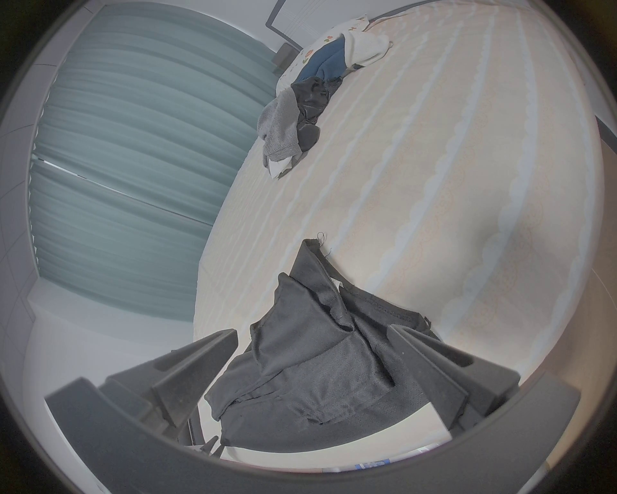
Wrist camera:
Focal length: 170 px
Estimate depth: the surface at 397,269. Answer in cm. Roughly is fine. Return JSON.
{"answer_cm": 15}
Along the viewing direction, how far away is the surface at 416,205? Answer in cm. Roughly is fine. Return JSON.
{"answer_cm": 15}
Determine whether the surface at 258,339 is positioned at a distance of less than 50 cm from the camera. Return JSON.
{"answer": true}
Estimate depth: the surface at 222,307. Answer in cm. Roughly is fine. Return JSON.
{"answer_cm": 50}
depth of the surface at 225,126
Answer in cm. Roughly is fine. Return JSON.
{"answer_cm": 112}
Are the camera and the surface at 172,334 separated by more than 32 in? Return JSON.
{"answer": true}
